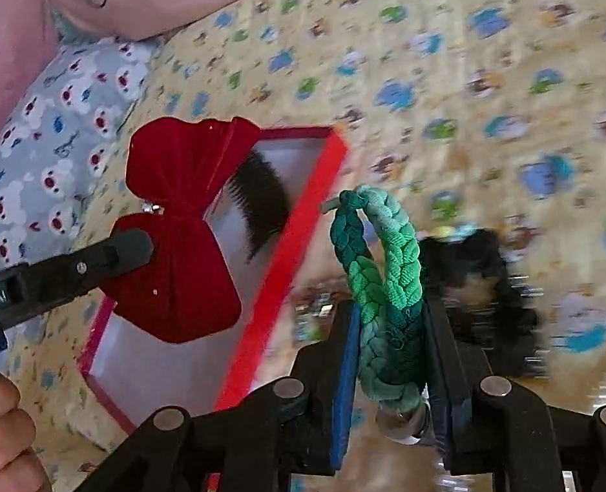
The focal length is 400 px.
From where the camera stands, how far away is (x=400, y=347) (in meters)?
0.116

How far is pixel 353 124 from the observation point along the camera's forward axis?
0.331m

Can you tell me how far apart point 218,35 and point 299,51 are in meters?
0.176

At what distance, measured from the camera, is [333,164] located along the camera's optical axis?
0.301 metres

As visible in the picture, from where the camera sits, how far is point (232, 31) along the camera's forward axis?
482 millimetres

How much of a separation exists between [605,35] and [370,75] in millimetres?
208

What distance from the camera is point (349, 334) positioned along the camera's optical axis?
0.342ft

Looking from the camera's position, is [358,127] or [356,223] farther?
[358,127]

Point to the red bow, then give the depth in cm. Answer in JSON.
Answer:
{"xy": [178, 245], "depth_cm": 18.7}

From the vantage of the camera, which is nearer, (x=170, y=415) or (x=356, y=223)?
(x=170, y=415)

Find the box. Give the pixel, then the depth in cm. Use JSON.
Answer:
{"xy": [288, 257], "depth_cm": 27.8}

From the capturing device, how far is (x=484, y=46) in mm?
267

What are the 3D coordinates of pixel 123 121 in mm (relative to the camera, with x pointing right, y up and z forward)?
(-332, 211, 641)

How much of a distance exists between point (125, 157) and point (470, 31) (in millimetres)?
525

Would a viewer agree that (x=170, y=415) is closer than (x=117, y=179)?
Yes

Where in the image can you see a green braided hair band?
(385, 277)

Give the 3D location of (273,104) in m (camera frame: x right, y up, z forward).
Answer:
(-0.034, 0.145, 0.397)

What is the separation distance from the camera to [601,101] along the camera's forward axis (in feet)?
0.612

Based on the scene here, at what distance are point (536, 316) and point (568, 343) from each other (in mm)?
22

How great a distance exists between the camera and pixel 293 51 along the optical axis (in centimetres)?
40.3
